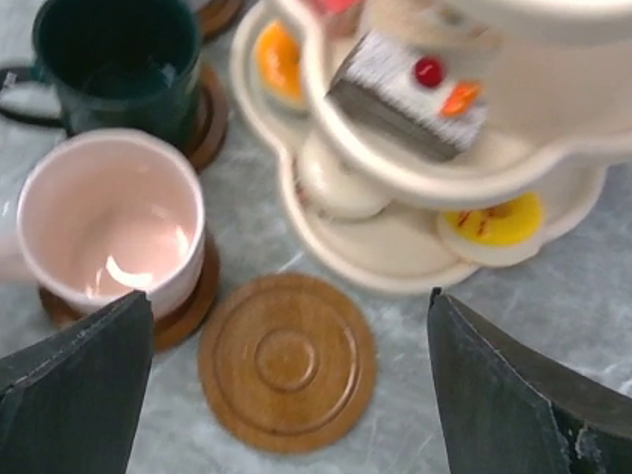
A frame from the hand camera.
(1) How far must the fingertips go to be at the brown saucer at pixel (287, 368) in centimetres? No need to be exact. Say it as you would aloud.
Solution: twenty-three centimetres
(2) How far are the tips of the gripper jaws from the mug at pixel (109, 210) in centimetres? No need to be exact. Say it as you would aloud.
Solution: twenty-five centimetres
